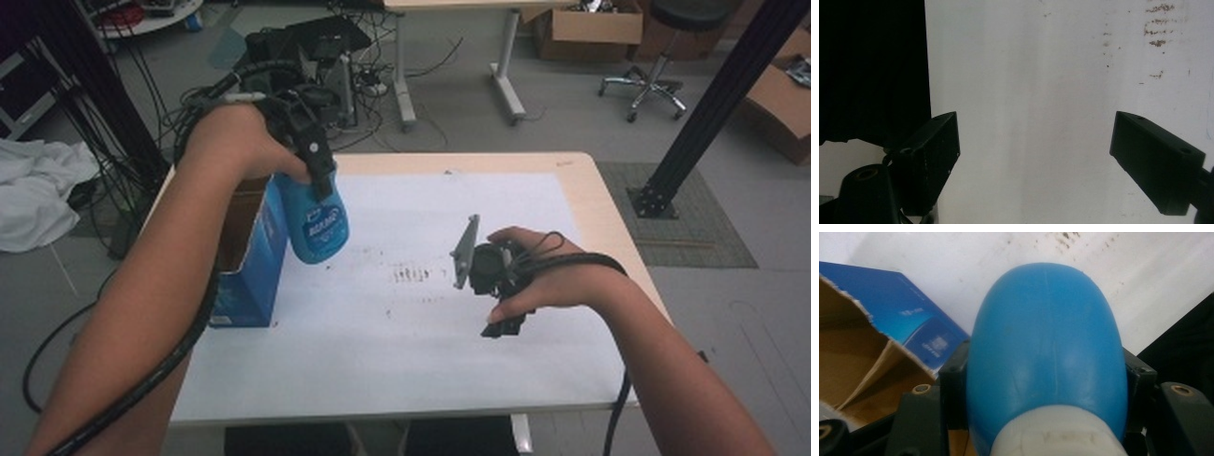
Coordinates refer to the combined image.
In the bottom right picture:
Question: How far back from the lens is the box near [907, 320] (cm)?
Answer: 22 centimeters, roughly.

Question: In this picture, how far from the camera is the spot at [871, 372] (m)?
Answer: Its depth is about 0.19 meters.

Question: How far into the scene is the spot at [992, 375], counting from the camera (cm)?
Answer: It's about 7 centimeters away.

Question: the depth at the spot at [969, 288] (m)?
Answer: Its depth is about 0.32 meters.

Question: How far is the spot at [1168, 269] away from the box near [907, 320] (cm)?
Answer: It comes to 39 centimeters.

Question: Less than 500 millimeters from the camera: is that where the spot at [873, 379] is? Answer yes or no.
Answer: Yes

